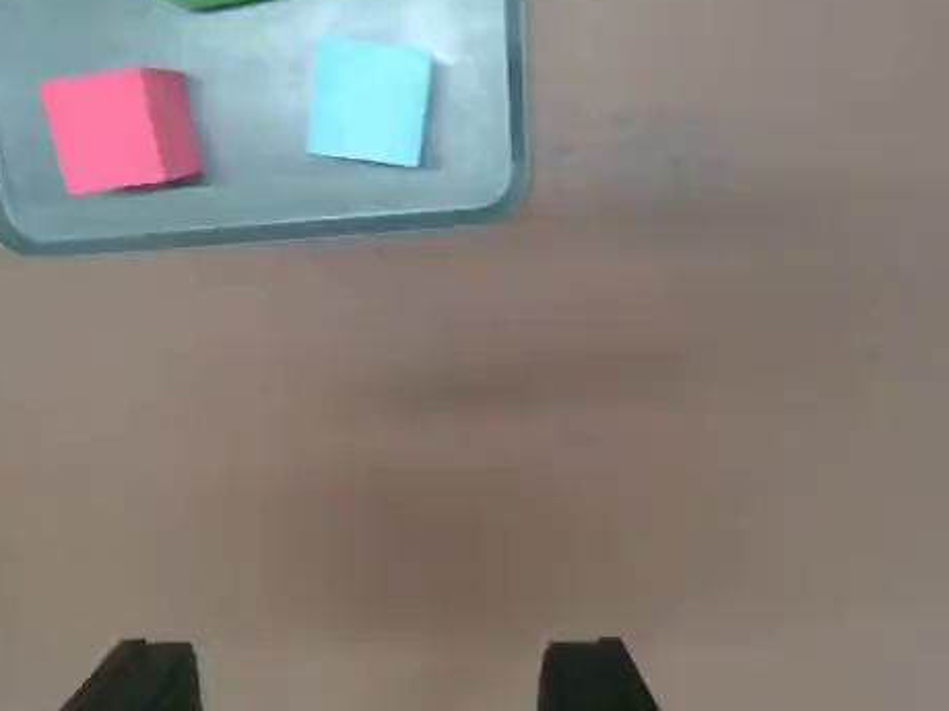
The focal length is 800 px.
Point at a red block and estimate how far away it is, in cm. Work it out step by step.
Location: (120, 124)
Opposite edges: (54, 139), (191, 119)
Apparent size = √((191 − 54)² + (139 − 119)²) = 138 px
Actual size ≈ 7.7 cm
Distance = focal length × actual size ÷ apparent size = 800 × 7.7 ÷ 138 = 44.6 cm
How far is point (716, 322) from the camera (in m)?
0.513
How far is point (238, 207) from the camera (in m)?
0.504
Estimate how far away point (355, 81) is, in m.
0.415
